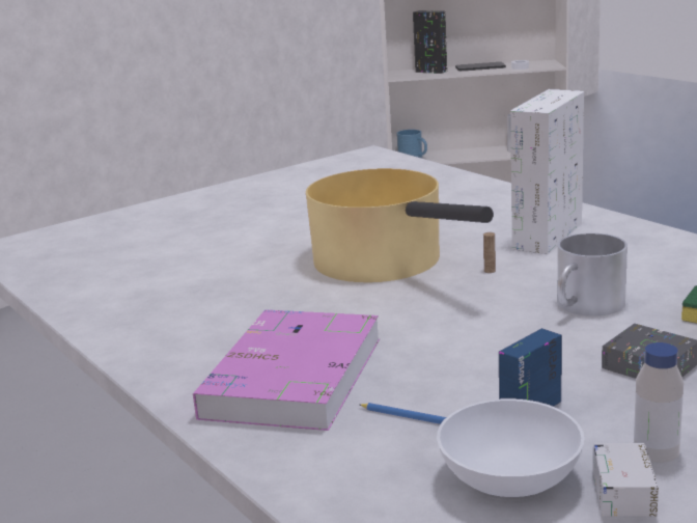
How far away from the viewer does the surface at (x=685, y=386) sit? A rough figure will do.
Answer:
about 42 inches
Please determine whether the surface at (x=652, y=499) is closer to the camera than the box located at (x=633, y=345).
Answer:
yes
What distance is there between the surface at (x=652, y=499) and the box located at (x=633, y=345)? A rough figure will do.
Answer:
about 11 inches
Ranking the surface at (x=553, y=161) and the surface at (x=383, y=354) by distance from the camera, which comes out farther?
Answer:
the surface at (x=553, y=161)
How far apart are the surface at (x=553, y=161) and the surface at (x=383, y=354) in real space, point to point? A rough figure will do.
Answer:
about 17 inches
Distance of the surface at (x=497, y=220) from the lens? A rough figure will do.
Answer:
about 65 inches
Depth ordering question: the surface at (x=635, y=295) in front of the surface at (x=513, y=373) relative to the camera?
Answer:
no
distance from the surface at (x=513, y=373) to the surface at (x=685, y=386)? A rough figure will do.
Answer:
about 9 inches
